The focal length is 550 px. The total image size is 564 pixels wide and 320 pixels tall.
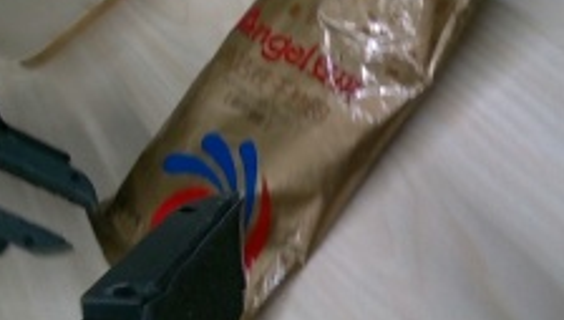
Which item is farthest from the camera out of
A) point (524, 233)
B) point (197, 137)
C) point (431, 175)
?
point (197, 137)

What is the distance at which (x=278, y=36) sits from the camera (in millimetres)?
215

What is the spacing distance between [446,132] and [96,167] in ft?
0.54

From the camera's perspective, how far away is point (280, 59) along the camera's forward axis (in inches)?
8.29

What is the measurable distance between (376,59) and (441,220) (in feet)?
0.20

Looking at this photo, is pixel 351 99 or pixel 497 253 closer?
pixel 497 253

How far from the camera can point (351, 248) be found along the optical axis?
0.632ft

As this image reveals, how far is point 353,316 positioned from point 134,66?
0.583 ft

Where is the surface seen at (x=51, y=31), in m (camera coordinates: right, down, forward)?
(-0.120, -0.068, 0.317)

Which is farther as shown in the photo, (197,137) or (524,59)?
(197,137)

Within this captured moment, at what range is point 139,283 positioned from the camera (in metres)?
0.07

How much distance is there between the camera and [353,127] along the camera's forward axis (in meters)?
0.19

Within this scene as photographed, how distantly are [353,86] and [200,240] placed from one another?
12.5 cm

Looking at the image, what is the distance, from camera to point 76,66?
0.32 m

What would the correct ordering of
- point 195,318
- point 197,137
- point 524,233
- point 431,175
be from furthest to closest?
point 197,137 > point 431,175 > point 524,233 > point 195,318

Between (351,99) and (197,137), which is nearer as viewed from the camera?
(351,99)

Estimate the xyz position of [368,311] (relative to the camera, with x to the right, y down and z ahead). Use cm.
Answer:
(2.9, 5.1, 17.9)

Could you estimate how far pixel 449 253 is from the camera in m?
0.17

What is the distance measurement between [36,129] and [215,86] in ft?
0.43

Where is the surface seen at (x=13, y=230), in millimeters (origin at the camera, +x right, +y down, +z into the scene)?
(-92, 25, 207)

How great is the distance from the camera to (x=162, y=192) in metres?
0.22

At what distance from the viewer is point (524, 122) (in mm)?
181

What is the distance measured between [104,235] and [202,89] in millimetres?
70
